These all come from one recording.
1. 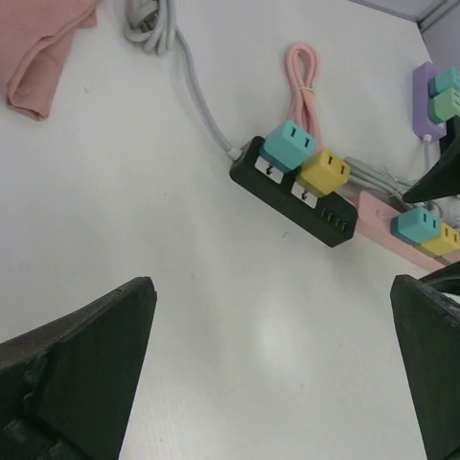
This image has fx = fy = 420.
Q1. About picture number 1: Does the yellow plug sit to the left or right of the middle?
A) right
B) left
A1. A

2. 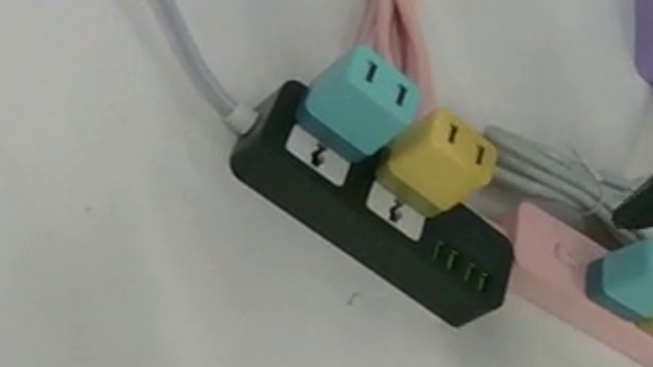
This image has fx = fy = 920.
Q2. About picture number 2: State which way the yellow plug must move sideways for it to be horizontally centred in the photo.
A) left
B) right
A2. A

